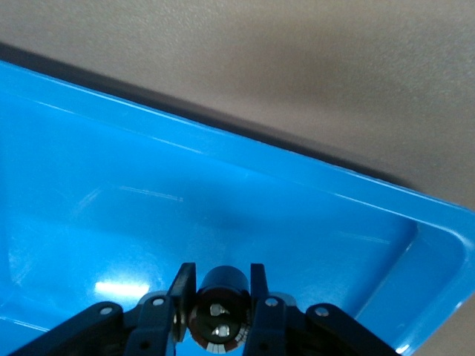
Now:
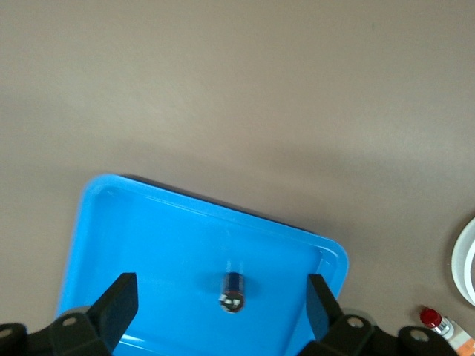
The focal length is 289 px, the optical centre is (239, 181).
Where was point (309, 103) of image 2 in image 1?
out of view
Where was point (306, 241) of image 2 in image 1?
[401, 211]
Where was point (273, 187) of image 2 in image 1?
[324, 69]
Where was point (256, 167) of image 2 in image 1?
[281, 12]
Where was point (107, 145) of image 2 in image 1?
out of view
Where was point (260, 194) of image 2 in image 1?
[288, 89]
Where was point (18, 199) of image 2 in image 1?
out of view
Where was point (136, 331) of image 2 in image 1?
hidden
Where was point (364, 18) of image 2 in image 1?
out of view
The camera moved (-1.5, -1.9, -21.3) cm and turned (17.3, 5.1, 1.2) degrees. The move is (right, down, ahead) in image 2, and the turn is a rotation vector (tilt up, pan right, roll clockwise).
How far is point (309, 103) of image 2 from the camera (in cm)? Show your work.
Match in image 1: out of view, so can't triangulate
Estimated depth: about 34.8 cm
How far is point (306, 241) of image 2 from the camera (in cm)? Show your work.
Match in image 1: (401, 211)
Lens distortion: small
With the camera's turn undone = (401, 211) rotated by (-17.3, -5.1, -1.2) degrees = (381, 298)
Parallax in x = 381 - 306 = 75 px
Pixels from centre = 381 - 239 = 142 px
Depth = (focal length * move right - pixels from centre * move ahead) / parallax = (289 * (-1.5) - 142 * (-21.3)) / 75 = (-433.5 - (-3024.6)) / 75 = 2591.1 / 75 = 34.5 cm
